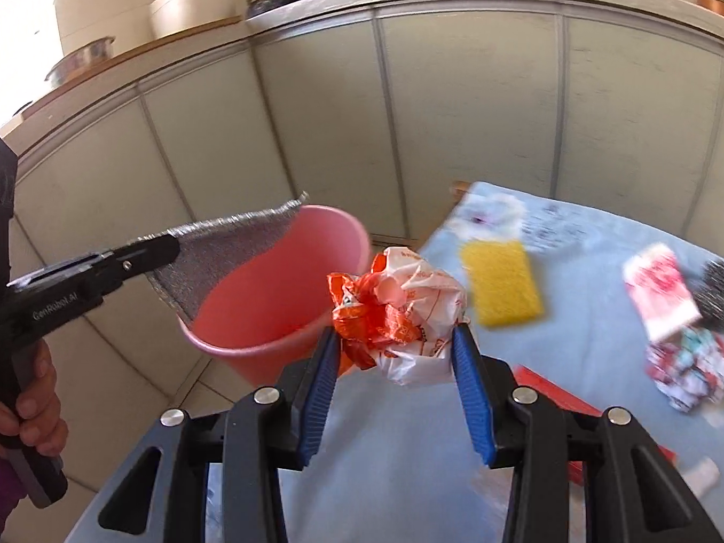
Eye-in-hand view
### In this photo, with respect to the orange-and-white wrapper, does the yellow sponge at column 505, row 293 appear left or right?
Right

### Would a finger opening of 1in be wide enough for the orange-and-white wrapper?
No

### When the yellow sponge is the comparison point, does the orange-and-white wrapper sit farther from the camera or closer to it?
Closer

